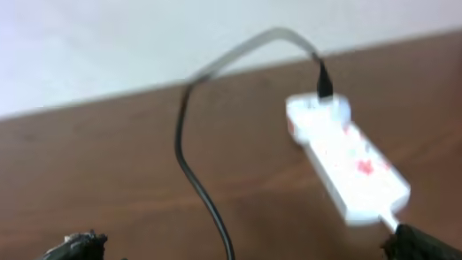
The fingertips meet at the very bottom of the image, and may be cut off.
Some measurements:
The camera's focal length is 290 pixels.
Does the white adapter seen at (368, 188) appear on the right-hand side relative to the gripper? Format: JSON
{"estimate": true}
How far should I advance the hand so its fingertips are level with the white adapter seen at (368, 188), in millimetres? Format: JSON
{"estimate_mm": 153}
